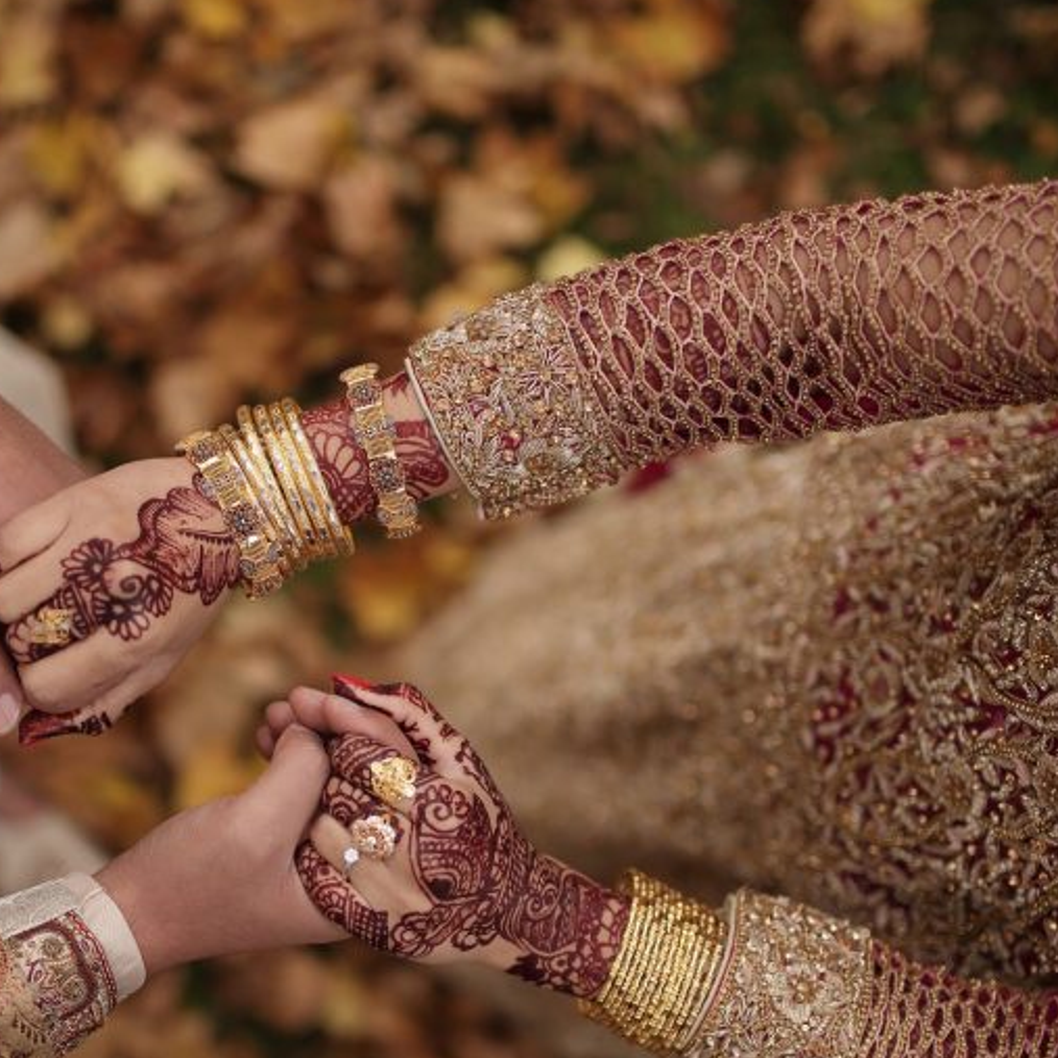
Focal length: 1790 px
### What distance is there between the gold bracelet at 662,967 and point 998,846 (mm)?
144 millimetres

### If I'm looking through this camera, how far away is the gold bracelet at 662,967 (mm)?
739 millimetres

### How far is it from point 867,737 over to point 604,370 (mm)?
199 millimetres

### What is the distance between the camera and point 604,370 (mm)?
701 millimetres

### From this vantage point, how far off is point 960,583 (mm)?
728 millimetres

